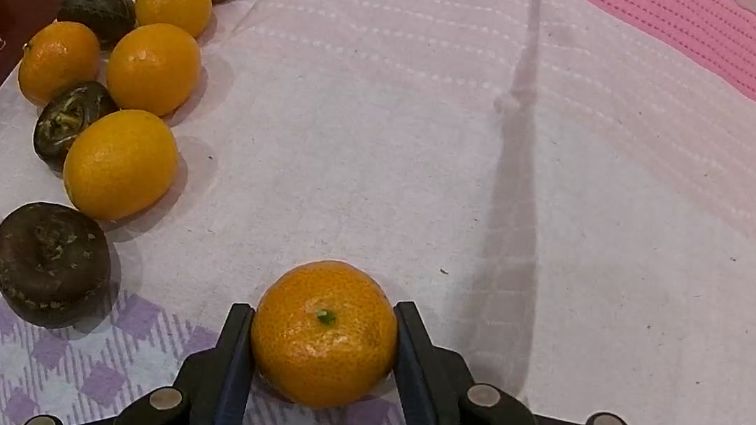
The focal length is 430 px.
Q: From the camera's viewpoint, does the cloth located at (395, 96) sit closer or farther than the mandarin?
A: farther
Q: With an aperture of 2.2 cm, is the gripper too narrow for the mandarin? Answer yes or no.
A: yes
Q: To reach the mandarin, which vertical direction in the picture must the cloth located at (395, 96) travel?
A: down
